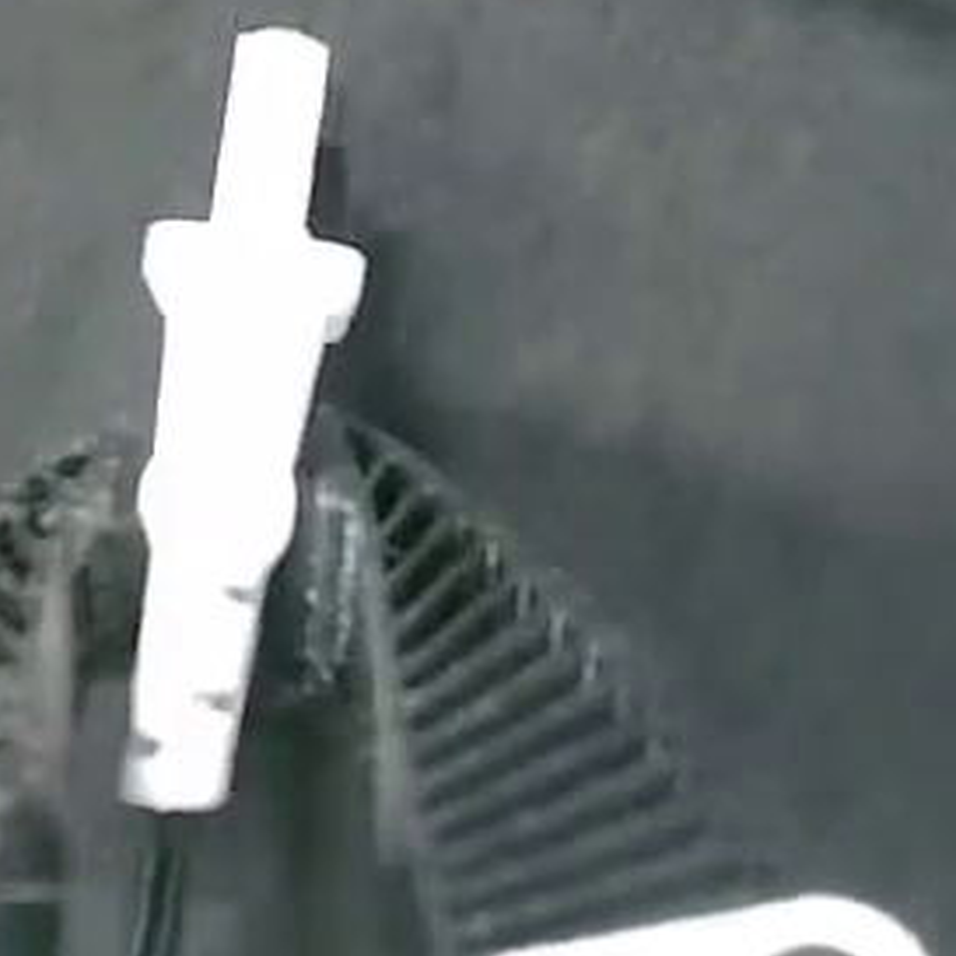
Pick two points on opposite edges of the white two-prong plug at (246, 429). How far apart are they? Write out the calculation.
Actual span ≈ 5.6 cm
Opposite edges: (233, 771), (263, 29)
Apparent span = √((263 − 233)² + (771 − 29)²) = 743 px
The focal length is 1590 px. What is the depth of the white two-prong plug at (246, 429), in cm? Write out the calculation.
Distance = focal length × actual span / apparent span = 1590 × 5.6 / 743 = 12.0 cm
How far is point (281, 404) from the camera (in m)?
0.11
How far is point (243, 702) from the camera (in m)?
0.12
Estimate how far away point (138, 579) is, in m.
0.12
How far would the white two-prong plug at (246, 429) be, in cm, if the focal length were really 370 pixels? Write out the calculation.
Distance = focal length × actual span / apparent span = 370 × 5.6 / 743 = 2.8 cm
